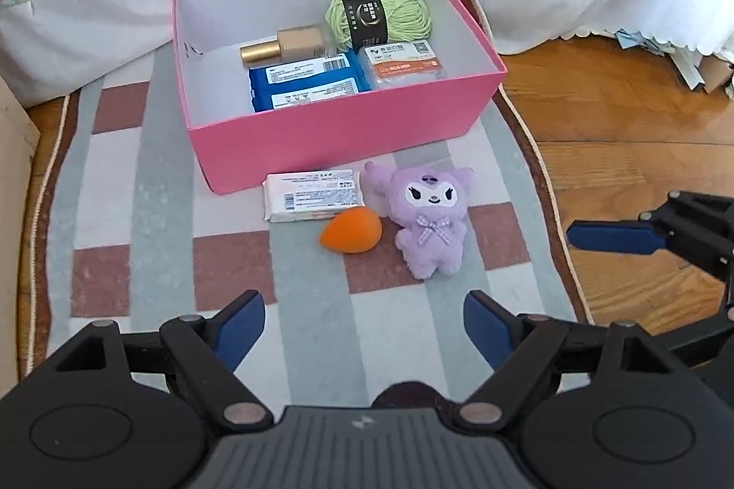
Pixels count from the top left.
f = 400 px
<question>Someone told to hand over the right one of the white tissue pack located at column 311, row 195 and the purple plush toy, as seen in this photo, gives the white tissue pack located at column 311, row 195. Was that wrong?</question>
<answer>yes</answer>
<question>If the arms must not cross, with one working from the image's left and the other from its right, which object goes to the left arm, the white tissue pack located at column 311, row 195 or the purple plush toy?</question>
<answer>the white tissue pack</answer>
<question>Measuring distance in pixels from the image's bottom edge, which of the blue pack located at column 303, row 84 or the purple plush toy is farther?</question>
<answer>the blue pack</answer>
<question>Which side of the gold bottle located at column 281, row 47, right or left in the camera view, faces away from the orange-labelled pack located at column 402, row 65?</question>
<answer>left</answer>
